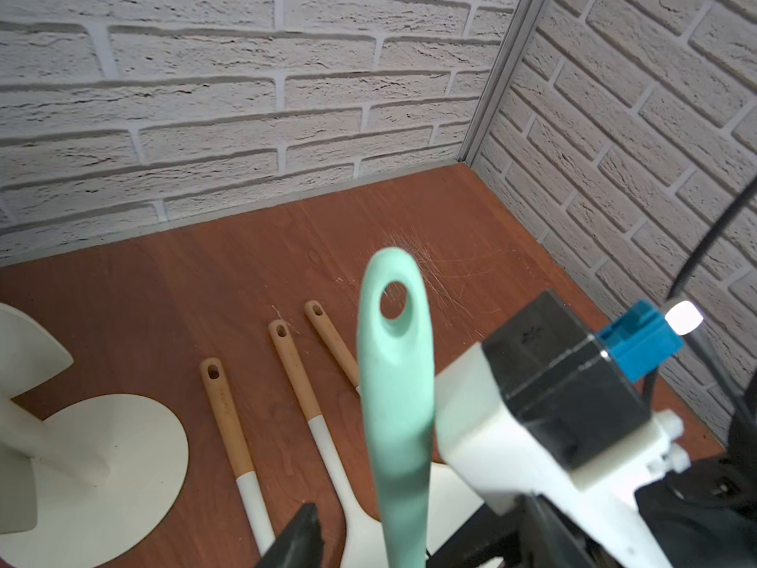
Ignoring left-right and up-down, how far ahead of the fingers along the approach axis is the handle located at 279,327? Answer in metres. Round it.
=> 0.32 metres
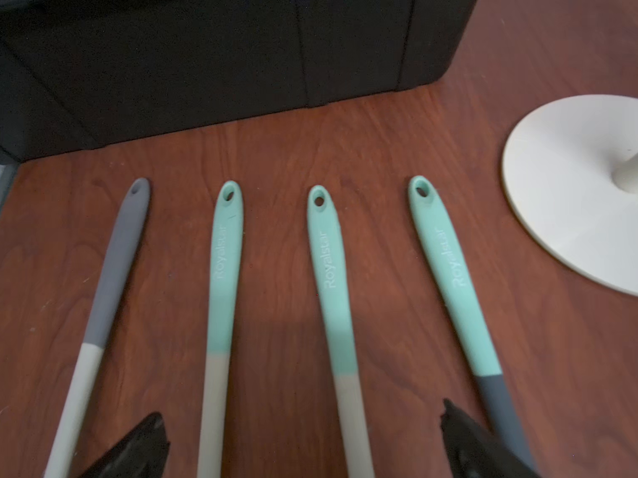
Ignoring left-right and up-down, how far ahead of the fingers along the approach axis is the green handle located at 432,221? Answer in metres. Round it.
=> 0.10 metres
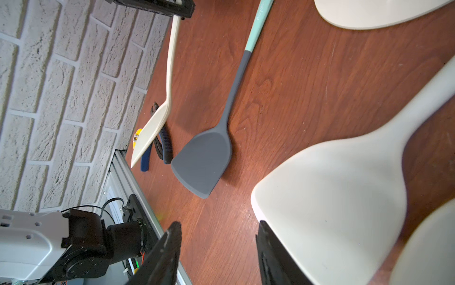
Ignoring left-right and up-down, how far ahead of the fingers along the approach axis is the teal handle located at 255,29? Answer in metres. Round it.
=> 0.21 metres
